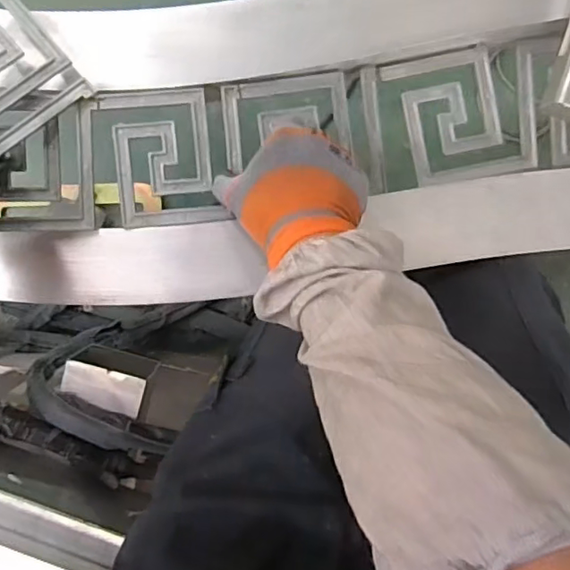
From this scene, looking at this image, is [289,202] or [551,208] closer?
[289,202]

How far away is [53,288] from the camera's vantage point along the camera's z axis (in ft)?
1.63

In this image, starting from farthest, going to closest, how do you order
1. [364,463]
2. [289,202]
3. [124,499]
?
[124,499], [289,202], [364,463]

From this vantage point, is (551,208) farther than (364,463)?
Yes

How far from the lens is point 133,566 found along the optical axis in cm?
46.6

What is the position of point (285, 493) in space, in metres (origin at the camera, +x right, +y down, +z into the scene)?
(-0.003, 0.171, 0.476)

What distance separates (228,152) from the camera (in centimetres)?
48.5

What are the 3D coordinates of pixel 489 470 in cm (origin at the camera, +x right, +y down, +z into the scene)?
(8.2, 7.5, 24.3)

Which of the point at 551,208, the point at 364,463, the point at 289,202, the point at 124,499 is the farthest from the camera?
the point at 124,499

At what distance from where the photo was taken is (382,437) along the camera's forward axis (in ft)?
0.93

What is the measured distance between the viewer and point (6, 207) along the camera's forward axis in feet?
3.32

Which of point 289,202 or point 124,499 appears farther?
point 124,499

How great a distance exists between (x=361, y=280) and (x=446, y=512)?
13.2cm

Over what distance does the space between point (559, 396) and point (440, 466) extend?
0.24 m

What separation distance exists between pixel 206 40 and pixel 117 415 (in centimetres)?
44.1

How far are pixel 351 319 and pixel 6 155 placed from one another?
32.2 cm

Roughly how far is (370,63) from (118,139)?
238 mm

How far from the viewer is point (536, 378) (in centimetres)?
46.5

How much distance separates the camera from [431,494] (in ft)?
0.84

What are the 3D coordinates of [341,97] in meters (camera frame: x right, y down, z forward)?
(0.048, -0.172, 0.495)

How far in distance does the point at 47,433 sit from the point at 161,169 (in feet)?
1.19

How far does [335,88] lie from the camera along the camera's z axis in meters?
0.49

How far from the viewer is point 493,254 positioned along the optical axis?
50.1 cm
